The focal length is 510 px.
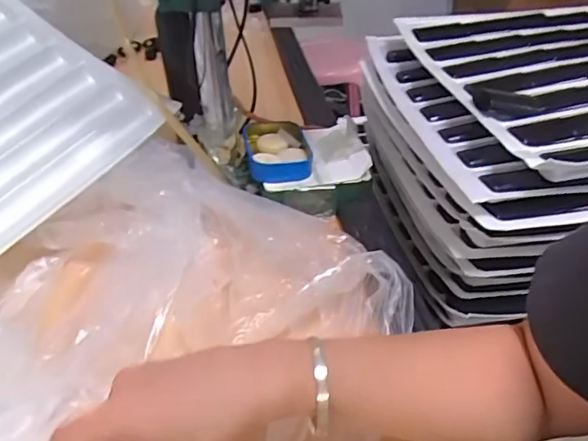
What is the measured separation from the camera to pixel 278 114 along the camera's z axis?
1117 mm

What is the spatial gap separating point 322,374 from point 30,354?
0.249m

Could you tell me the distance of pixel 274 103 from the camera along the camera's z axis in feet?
3.595

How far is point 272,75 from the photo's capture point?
1.031 meters

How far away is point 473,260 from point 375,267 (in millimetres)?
98

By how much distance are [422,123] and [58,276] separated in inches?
15.27

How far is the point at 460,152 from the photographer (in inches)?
18.57

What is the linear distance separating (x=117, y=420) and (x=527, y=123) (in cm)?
40.3

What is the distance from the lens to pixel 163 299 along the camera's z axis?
0.446 metres

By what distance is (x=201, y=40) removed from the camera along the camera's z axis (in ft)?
1.585

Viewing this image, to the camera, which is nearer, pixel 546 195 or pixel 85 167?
pixel 546 195

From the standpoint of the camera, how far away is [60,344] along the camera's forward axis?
1.377 feet

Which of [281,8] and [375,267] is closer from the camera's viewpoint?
[375,267]

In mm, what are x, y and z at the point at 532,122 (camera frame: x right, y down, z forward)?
(214, -88, 459)

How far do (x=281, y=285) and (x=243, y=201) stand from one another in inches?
4.20

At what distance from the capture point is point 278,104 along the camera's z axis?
43.25 inches

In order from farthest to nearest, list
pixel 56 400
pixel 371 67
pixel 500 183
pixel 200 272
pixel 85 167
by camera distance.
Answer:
pixel 371 67 → pixel 85 167 → pixel 200 272 → pixel 500 183 → pixel 56 400

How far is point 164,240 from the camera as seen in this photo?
476 millimetres

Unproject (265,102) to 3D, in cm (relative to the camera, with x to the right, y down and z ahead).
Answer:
(-6.1, -25.0, 108.9)

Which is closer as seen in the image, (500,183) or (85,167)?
(500,183)

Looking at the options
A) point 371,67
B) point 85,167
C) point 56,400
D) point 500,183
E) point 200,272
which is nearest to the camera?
point 56,400

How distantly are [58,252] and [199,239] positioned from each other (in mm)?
147

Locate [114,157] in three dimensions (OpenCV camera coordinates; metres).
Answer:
(-0.192, -0.067, 0.547)
